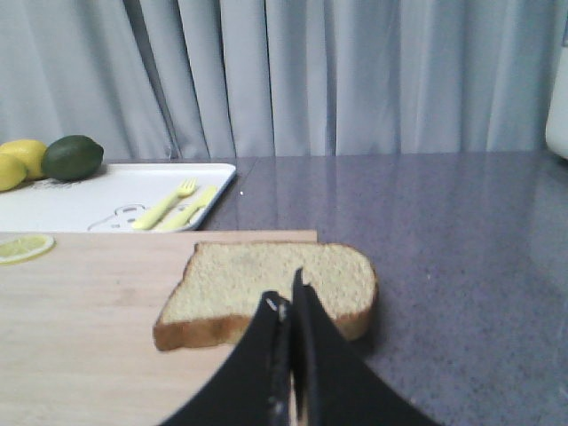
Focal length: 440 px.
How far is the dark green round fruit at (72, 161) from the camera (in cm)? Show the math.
Physical size ≈ 6.9 cm
Edges: (72, 135), (72, 180)
Apparent size = 180 - 135 = 45 px
Distance from the camera = focal length * physical size / apparent size = 440 * 6.9 / 45 = 67.5 cm
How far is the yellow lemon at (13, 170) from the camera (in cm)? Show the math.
Physical size ≈ 4.3 cm
Edges: (13, 157), (13, 187)
Apparent size = 187 - 157 = 30 px
Distance from the camera = focal length * physical size / apparent size = 440 * 4.3 / 30 = 63.1 cm
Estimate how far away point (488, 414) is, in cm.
23.4
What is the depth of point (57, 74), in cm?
76.8
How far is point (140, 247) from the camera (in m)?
0.411
